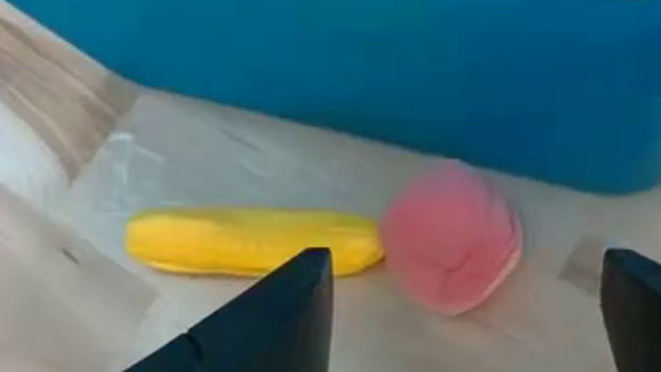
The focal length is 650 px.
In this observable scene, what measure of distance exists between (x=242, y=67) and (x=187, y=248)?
0.04 metres

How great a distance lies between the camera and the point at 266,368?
7.5cm

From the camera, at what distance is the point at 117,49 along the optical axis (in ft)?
0.56

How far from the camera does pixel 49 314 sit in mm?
176

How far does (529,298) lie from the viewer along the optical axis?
128 mm

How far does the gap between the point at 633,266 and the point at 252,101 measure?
0.335 ft

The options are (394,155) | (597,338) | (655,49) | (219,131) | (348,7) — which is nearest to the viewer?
(655,49)

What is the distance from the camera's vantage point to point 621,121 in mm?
98

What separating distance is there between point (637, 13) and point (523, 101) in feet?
0.11

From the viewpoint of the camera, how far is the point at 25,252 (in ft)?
0.62

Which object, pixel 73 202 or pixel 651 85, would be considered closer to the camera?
pixel 651 85

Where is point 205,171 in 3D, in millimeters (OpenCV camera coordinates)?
(-31, -4, 175)

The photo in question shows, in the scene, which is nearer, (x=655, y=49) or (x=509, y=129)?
(x=655, y=49)

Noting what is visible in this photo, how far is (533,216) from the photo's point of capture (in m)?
0.13

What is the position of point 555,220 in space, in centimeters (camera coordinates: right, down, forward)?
(4.7, 0.7, 13.2)

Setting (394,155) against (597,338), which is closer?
(597,338)

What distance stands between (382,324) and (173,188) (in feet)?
0.23

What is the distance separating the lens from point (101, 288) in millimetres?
172

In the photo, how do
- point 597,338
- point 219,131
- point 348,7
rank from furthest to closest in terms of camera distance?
point 219,131, point 597,338, point 348,7

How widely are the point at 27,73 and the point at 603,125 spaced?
7.40 inches

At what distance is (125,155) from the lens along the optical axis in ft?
0.62

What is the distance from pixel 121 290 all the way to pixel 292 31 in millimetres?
88

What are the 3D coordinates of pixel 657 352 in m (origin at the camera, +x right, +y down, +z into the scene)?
(0.044, 0.023, 0.083)
